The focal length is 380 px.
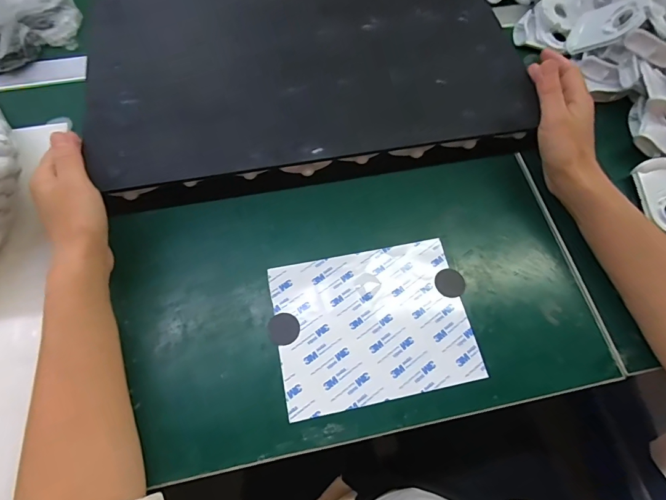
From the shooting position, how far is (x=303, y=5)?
1.677 feet

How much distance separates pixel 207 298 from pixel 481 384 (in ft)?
0.845

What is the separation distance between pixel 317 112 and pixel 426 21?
0.660 feet

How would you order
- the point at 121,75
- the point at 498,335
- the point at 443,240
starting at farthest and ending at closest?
the point at 121,75 → the point at 443,240 → the point at 498,335

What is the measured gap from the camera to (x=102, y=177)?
36.5 centimetres

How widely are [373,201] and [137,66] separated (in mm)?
309

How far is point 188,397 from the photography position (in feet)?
1.048

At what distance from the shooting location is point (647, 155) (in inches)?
16.96

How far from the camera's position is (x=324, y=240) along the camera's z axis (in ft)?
1.273

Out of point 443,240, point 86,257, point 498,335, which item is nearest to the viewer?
point 86,257

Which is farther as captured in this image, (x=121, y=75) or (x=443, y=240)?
(x=121, y=75)

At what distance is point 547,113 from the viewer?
36.1cm

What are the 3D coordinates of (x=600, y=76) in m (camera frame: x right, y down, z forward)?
(0.336, -0.218, 0.477)

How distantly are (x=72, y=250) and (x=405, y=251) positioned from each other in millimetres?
285

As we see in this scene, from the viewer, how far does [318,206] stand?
0.404m

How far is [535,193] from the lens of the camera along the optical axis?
414mm

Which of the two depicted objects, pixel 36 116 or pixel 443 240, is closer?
pixel 443 240

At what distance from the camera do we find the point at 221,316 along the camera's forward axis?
352 millimetres

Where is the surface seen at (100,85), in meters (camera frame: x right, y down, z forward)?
(-0.251, -0.177, 0.409)

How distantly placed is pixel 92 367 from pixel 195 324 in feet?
0.288

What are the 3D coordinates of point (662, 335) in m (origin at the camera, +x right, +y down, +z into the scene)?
(0.288, 0.075, 0.332)

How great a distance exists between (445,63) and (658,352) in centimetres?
36.5

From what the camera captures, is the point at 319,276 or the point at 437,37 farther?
the point at 437,37
